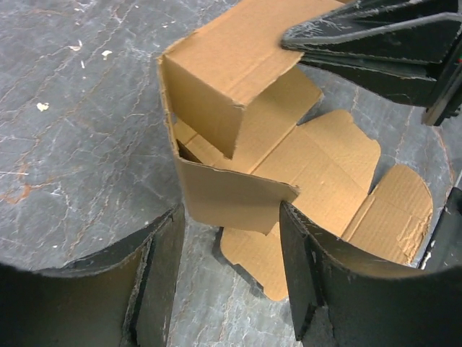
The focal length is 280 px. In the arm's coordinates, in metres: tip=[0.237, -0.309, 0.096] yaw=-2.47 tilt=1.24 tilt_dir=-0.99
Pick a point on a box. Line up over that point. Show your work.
Box: at (236, 94)
Where the gripper would land: (214, 227)
Error right in the picture ≈ -0.004 m
Error up in the picture ≈ 0.052 m
Picture right, in the arm's axes = (cos(yaw), sin(yaw)) = (cos(-2.47), sin(-2.47)) = (-0.783, -0.622)
Picture up, in the arm's axes = (-sin(yaw), cos(yaw)) = (0.622, -0.783)
Move = error right × picture right + error up × picture up = -0.004 × (-0.783, -0.622) + 0.052 × (0.622, -0.783) = (0.035, -0.038) m
Target = tip + move = (0.237, -0.309) + (0.035, -0.038) = (0.272, -0.347) m
Length of the move = √(0.035² + (-0.038)²) = 0.052 m
Lined up before the move (within 0.02 m)? 0.052 ≥ 0.02, so no
